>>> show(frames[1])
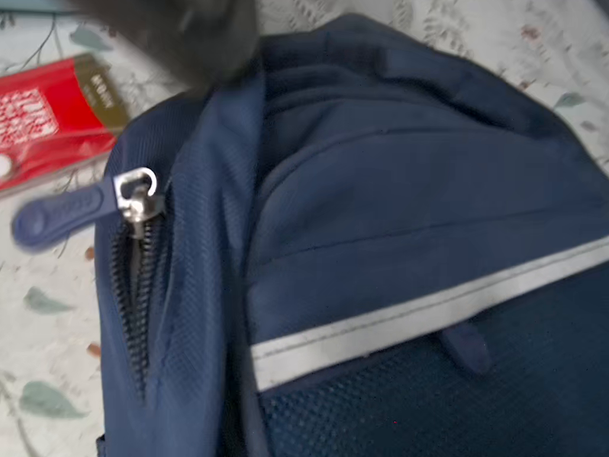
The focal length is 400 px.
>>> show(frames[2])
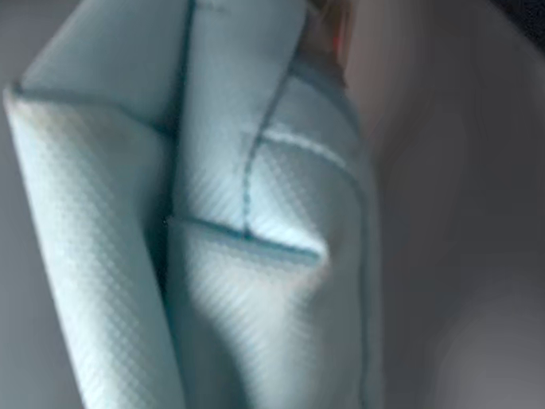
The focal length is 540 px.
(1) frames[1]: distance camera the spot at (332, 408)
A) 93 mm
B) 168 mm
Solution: A)
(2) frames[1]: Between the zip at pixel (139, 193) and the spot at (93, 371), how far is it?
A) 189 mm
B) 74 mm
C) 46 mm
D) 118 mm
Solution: D)
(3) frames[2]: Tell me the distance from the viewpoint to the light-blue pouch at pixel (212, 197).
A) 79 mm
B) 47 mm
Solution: A)
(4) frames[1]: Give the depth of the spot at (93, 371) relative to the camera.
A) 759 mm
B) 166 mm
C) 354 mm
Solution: B)
